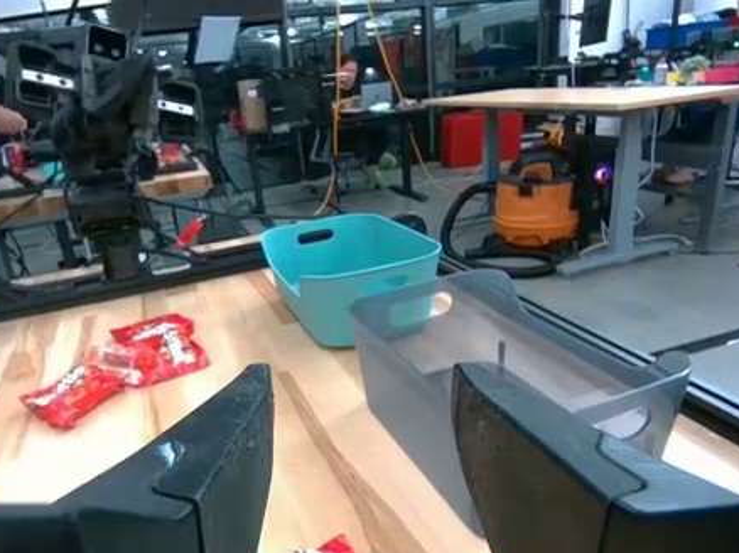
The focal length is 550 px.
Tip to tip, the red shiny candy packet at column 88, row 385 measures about 7.0 centimeters.
